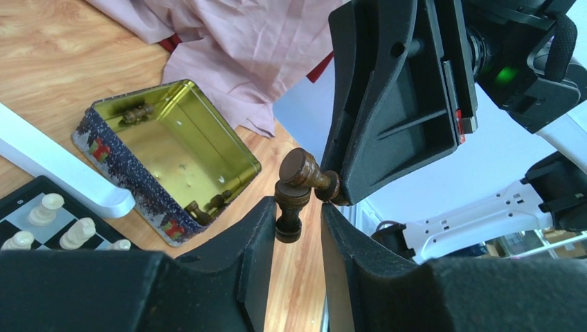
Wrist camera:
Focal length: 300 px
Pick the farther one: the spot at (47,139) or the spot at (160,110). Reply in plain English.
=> Comparing the spot at (47,139) with the spot at (160,110), the object at greater depth is the spot at (160,110).
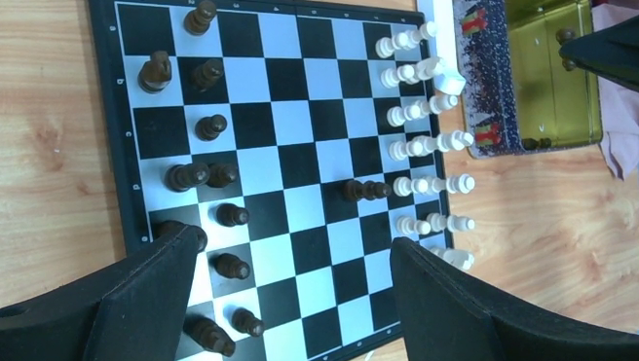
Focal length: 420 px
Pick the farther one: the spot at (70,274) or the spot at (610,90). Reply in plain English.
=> Comparing the spot at (70,274) with the spot at (610,90), the object at greater depth is the spot at (610,90).
